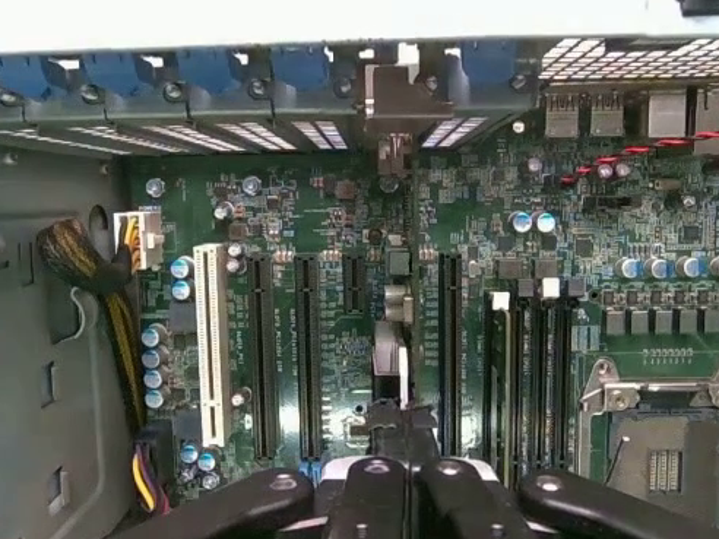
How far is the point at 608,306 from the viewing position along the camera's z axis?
0.809 feet

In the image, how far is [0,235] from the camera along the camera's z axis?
0.172m

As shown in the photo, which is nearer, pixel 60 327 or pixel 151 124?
pixel 151 124

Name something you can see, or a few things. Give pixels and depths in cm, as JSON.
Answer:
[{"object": "motherboard", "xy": [325, 212], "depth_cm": 24.6}]

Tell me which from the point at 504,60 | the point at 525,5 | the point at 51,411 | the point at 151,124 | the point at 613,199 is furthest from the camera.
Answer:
the point at 613,199

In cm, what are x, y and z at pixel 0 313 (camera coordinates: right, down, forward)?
(-10.7, 1.3, 17.2)

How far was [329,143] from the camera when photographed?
214 millimetres

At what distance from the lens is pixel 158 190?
0.805ft

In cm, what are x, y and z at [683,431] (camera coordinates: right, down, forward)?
(14.2, 7.1, 25.1)

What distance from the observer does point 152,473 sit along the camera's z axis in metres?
0.232

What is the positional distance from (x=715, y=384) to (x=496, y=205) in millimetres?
123

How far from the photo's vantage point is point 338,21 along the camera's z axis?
0.306ft

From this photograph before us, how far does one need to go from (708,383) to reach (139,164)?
263mm

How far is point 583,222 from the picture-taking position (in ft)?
0.798

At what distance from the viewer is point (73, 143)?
18.2cm

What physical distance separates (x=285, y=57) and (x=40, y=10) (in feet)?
0.146

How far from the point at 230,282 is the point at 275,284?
0.019 metres

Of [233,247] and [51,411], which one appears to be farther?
[233,247]
